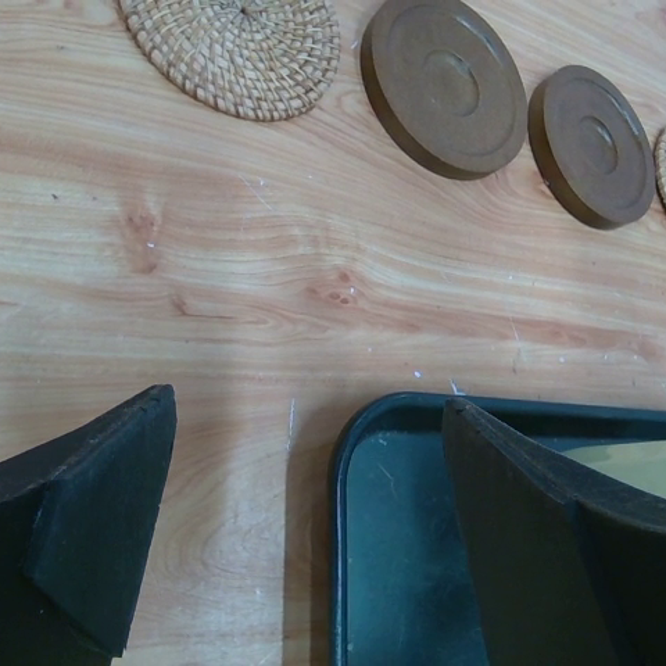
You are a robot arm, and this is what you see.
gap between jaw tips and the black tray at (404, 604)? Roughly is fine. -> 0.13 meters.
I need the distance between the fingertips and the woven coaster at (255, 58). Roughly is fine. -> 0.18 meters.
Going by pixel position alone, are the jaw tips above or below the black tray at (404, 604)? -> Above.
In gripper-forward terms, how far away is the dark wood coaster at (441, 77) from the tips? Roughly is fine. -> 0.22 meters.
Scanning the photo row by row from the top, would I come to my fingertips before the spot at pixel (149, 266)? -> No.
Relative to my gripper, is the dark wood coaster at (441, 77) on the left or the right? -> Right.
